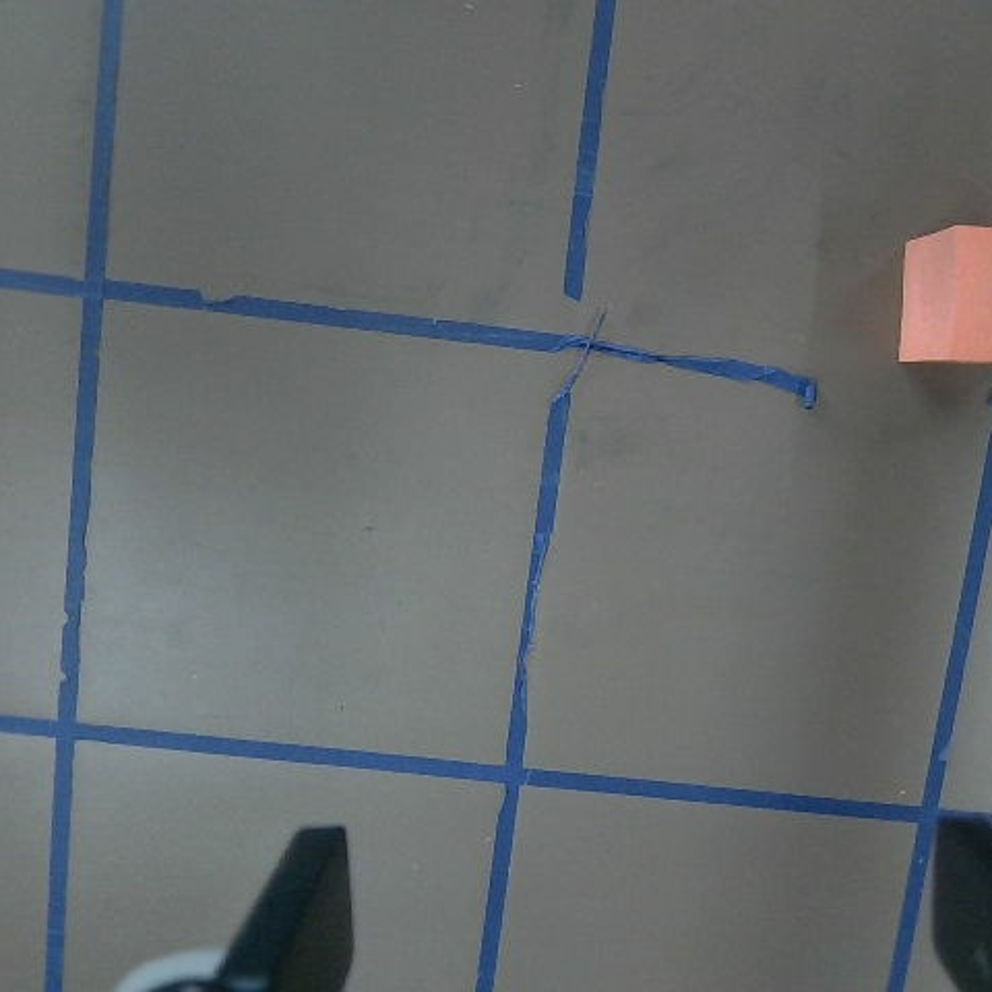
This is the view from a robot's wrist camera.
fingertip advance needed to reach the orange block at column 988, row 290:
30.1 cm.
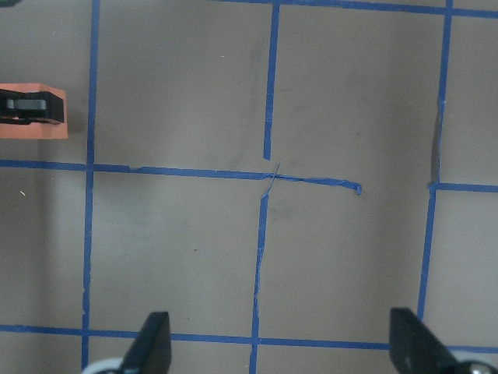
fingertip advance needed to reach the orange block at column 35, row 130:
23.1 cm.
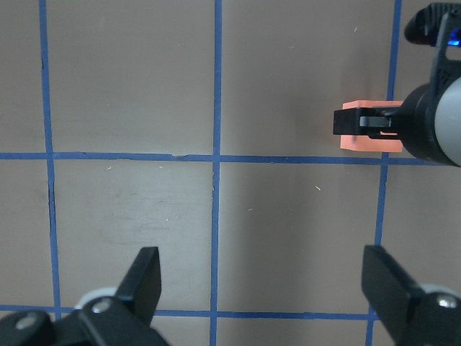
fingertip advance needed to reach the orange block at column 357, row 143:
26.6 cm.
